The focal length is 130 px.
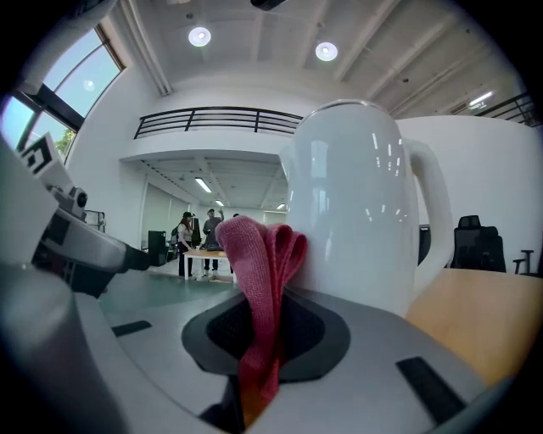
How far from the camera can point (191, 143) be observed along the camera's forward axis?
204.0 cm

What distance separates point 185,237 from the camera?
8.708 ft

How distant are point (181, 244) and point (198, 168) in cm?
209.9

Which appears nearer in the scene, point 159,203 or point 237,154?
point 237,154

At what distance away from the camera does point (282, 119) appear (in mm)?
2529

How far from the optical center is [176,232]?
8.836ft

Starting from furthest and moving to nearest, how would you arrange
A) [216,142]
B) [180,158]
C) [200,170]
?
[200,170]
[180,158]
[216,142]

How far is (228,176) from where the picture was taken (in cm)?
375.7

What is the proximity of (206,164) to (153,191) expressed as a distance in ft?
7.425

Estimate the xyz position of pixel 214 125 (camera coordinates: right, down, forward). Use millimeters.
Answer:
(-1175, -2158, 2262)

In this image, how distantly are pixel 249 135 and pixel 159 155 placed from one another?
6.610 feet

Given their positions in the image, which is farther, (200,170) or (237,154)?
(200,170)

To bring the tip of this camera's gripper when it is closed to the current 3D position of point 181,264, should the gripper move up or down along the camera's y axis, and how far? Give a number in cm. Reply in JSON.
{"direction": "down", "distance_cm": 86.0}

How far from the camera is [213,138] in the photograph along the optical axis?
209.8 cm

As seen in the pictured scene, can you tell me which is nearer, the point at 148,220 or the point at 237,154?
the point at 237,154

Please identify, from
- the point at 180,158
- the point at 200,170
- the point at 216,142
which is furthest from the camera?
the point at 200,170

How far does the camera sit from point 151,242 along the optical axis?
9.960ft

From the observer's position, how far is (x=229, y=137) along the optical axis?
2143mm

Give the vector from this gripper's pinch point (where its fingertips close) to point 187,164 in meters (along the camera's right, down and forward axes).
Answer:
(-2.150, -1.654, 2.792)

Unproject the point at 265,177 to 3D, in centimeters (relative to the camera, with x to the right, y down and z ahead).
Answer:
(-9.9, -141.6, 376.6)

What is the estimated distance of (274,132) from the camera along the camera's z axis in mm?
2510

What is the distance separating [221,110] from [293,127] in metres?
1.723

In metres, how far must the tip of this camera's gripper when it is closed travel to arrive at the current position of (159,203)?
5.254

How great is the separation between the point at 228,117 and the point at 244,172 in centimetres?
150.2

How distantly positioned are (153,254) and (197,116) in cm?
391.5

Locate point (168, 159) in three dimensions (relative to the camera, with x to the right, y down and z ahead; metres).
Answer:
(-2.555, -1.651, 2.594)
